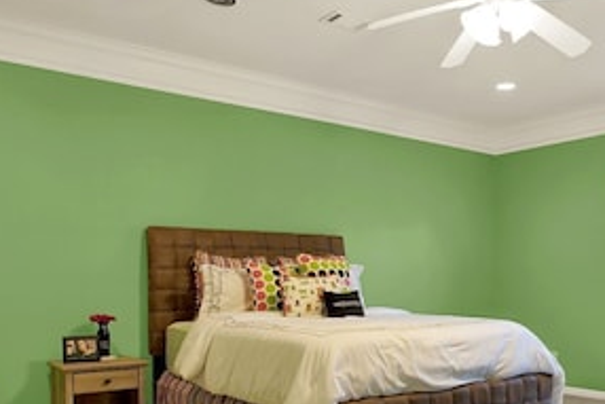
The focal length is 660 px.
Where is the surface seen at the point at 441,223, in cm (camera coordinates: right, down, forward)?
(136, 21, 631)

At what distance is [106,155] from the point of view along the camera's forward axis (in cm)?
475

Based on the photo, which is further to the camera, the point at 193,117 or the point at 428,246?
the point at 428,246

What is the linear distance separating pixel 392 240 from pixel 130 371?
2652 mm

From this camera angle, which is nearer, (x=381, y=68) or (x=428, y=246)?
(x=381, y=68)

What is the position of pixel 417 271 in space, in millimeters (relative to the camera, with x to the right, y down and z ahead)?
(1099, 662, 6114)

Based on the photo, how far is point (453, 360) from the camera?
3.25m

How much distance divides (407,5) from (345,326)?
1.85 meters

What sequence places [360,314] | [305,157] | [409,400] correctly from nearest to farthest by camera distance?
[409,400]
[360,314]
[305,157]

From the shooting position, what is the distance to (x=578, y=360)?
5687 millimetres

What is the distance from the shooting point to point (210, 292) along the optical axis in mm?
4609

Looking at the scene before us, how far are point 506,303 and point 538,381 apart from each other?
9.54 ft

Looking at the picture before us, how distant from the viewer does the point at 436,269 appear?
623 centimetres

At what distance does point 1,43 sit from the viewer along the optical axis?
4.50m

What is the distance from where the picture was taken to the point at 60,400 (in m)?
4.22

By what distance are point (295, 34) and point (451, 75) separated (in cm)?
136

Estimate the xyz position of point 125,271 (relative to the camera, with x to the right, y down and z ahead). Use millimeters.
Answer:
(-1152, 495, 4720)

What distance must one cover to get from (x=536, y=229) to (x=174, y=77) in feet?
11.7

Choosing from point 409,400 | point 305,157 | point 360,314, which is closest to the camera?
point 409,400

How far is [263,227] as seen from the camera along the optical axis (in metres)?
5.30

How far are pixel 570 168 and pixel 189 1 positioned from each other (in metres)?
3.75

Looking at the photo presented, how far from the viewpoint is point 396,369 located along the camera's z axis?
10.0 ft

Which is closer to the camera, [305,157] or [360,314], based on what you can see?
[360,314]
